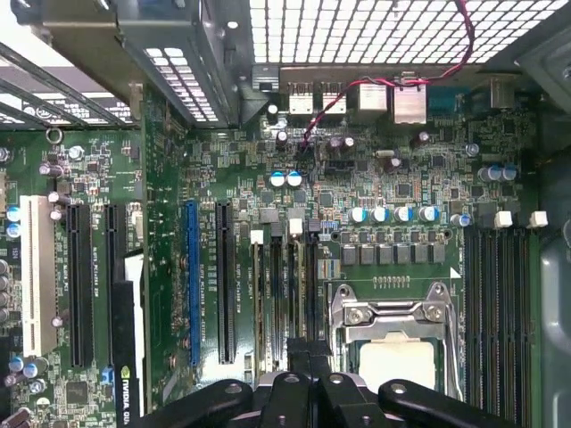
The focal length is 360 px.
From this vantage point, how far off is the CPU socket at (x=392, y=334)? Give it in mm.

201 millimeters from the camera.

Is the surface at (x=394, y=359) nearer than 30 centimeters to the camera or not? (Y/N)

Y

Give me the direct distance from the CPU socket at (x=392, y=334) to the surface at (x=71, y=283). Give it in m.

Estimated: 0.182 meters.

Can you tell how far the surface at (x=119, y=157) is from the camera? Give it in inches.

It's roughly 7.9 inches from the lens.

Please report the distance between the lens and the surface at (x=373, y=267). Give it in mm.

I'd estimate 206 millimeters.

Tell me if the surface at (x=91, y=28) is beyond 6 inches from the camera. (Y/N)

N

